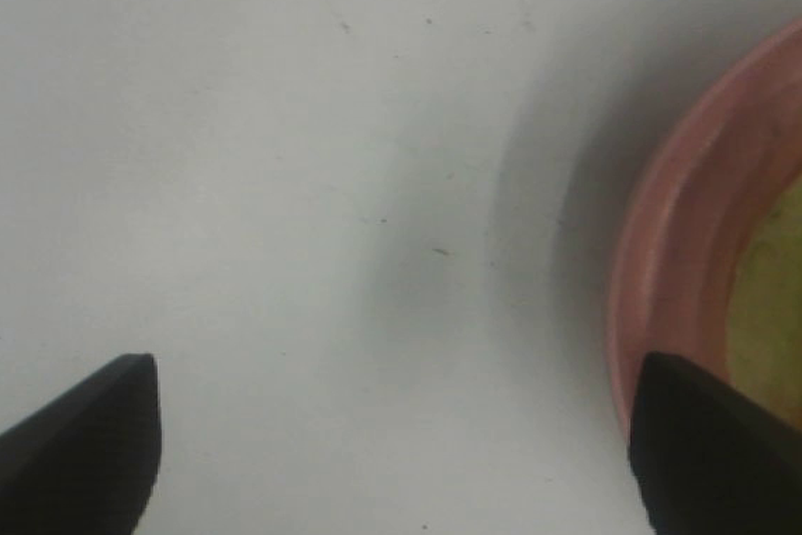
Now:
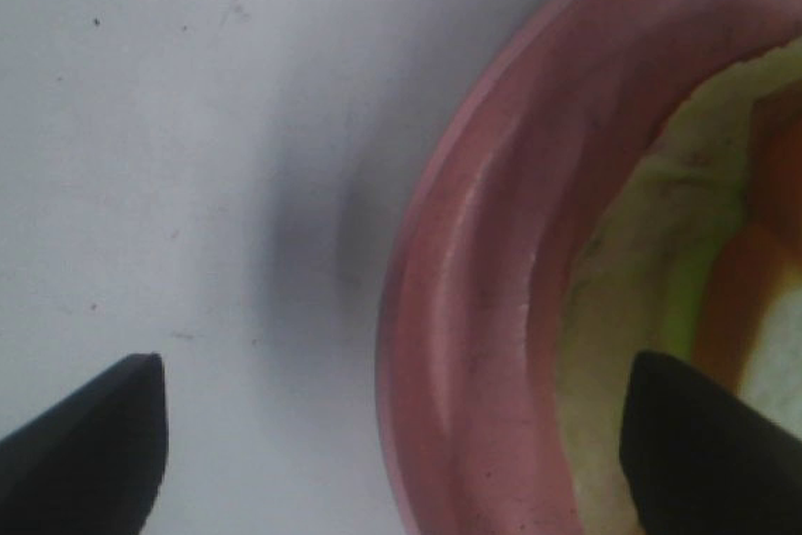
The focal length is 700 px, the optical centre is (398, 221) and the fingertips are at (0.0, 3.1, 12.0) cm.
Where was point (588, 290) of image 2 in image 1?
[765, 249]
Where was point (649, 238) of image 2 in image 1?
out of view
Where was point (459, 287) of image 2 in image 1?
[660, 255]
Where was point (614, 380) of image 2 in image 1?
[782, 320]
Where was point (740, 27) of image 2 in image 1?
out of view
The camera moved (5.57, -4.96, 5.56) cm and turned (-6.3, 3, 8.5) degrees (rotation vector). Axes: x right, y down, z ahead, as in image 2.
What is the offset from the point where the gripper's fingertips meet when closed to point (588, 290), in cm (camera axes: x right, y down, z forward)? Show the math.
In image 1: (765, 249)
Lens distortion: small
Without the rotation = (765, 249) rotated by (6.3, -3, -8.5) degrees = (716, 122)
Parallax in y = 122 − 290 = -168 px
Pixels from centre = 122 − 221 = -99 px
Depth = (focal length × move down − pixels from centre × move ahead) / parallax = (700 × (-4.96) − (-99) × 5.56) / (-168) = (-3472 − (-550.44)) / (-168) = -2921.56 / (-168) = 17.4 cm
Right of the camera = (x − centre x) × depth / focal length = (588 − 398) × 17.4 / 700 = 4.7 cm
Down from the camera = (y − centre y) × depth / focal length = (290 − 221) × 17.4 / 700 = 1.7 cm
Offset = (right, down, depth) − fingertips = (4.7, 1.7, 17.4) − (0.0, 3.1, 12.0) = (4.7, -1.4, 5.4) cm
Would closing now pinch that exact spot? no
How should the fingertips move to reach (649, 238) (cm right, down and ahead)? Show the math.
In image 1: out of view, so can't triangulate
Estimated depth ≈ 16.1 cm
Right of the camera = (x − centre x) × depth / focal length = (649 − 398) × 16.1 / 700 = 5.8 cm
Down from the camera = (y − centre y) × depth / focal length = (238 − 221) × 16.1 / 700 = 0.4 cm
Offset = (right, down, depth) − fingertips = (5.8, 0.4, 16.1) − (0.0, 3.1, 12.0) = (5.8, -2.7, 4.1) cm
Would closing now pinch that exact spot? no
